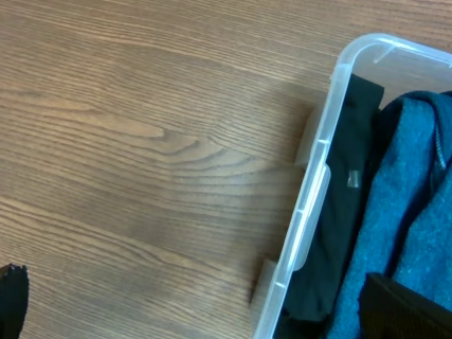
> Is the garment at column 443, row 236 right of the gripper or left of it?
Right
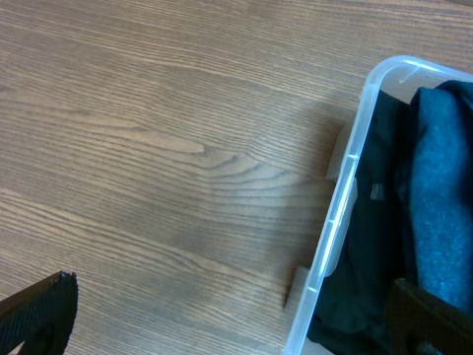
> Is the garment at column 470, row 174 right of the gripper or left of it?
Right
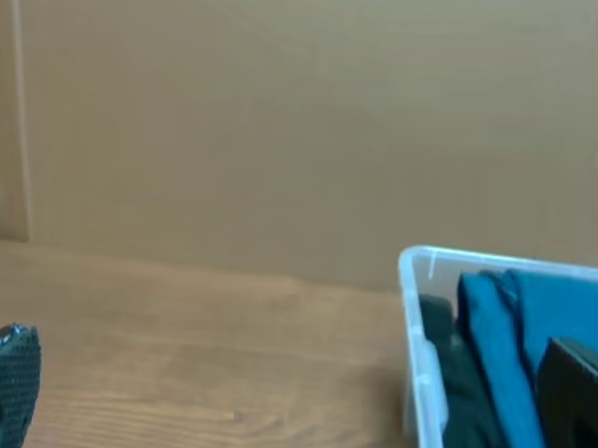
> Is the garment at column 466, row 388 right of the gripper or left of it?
Right
